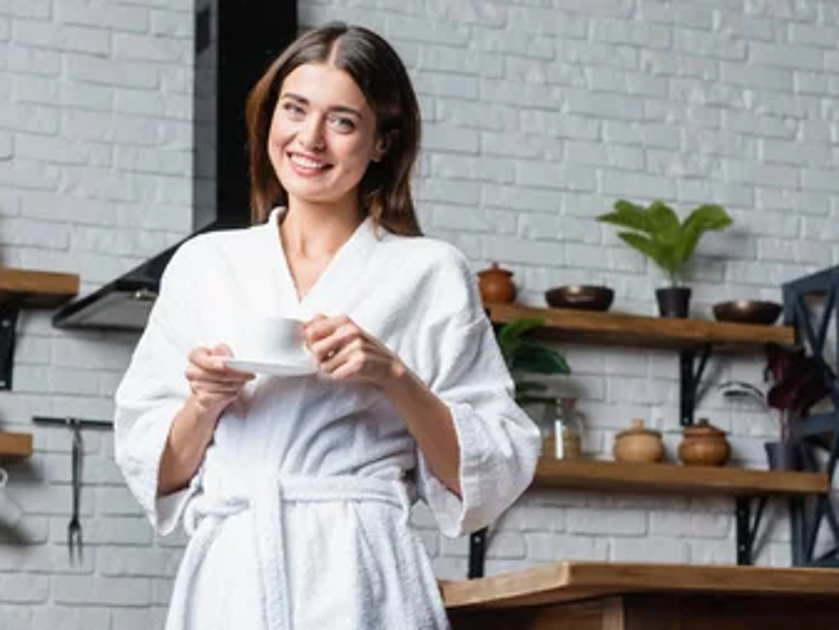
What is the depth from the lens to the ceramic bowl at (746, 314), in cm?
557.8
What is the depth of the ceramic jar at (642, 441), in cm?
541.0
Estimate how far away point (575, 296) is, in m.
5.387
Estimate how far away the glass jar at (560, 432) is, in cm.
531.2
